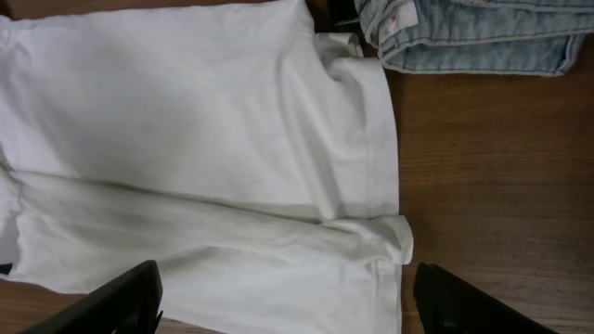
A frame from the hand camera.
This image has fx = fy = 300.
please estimate depth for pixel <19, 192>
Reply in plain English.
Looks like 38.4cm.
Guess how far pixel <548, 116> is from the lens. Reply in plain English.
Depth: 23.1cm.
For the log: distance between pixel <548, 116> and pixel <19, 192>? Reply in plain English.
57.7cm
Pick the farther one: pixel <50, 215> or pixel <136, 89>. Reply in plain English.
I think pixel <50, 215>.
Distance of pixel <177, 194> from the lens? Reply in plain English.
Estimated at 32.5cm.
